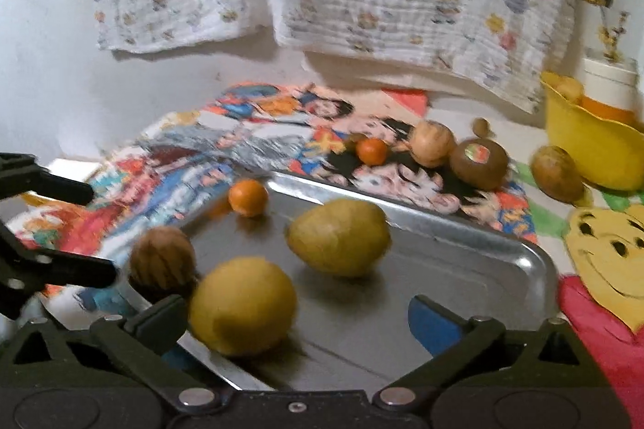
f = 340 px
Query: Which direction, left or right, must x grow across the image so that the orange @ (246,196) gets a smaller x than the kiwi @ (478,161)?
(A) right
(B) left
Result: (A) right
Query: Does a tool sliding straight from the kiwi to the orange @ (246,196) move toward the image's left edge?
(A) yes
(B) no
Result: (A) yes
